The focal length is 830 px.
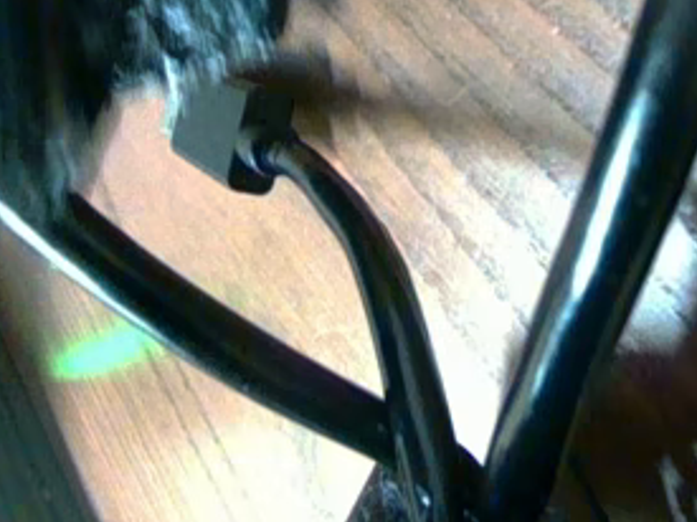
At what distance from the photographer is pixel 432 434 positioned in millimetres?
81

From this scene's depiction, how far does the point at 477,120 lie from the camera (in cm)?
9.0

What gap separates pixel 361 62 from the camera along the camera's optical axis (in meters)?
0.10

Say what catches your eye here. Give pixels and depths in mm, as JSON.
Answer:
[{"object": "small plug", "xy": [221, 130], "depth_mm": 115}]

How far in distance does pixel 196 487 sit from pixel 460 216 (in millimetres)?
126

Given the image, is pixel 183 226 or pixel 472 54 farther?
pixel 183 226

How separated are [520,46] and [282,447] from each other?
3.76 inches

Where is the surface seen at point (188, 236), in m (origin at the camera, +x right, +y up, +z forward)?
(-0.030, 0.005, 0.167)

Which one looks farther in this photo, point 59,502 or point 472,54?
point 59,502

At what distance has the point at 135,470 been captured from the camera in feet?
0.77

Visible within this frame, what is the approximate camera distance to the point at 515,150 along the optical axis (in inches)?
3.40

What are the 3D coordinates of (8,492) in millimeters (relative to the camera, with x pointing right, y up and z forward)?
(-114, -78, 305)

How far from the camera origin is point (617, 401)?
0.08m

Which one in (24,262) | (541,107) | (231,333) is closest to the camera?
(541,107)

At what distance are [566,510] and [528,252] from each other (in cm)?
3.0

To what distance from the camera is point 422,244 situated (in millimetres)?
104

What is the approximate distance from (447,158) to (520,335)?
0.073ft

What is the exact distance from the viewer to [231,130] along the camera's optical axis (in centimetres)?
11.3
